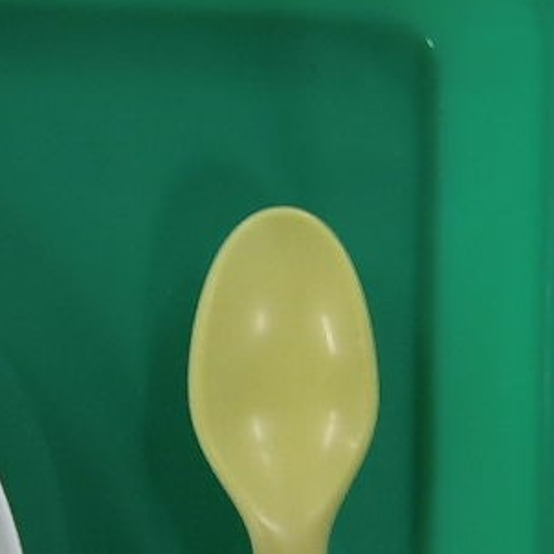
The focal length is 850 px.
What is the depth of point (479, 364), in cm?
16.0
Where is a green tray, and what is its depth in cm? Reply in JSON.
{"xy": [15, 48], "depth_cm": 17.0}
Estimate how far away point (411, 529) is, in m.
0.17
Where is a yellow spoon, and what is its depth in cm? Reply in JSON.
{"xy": [283, 395], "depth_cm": 15.5}
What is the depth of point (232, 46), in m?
0.17
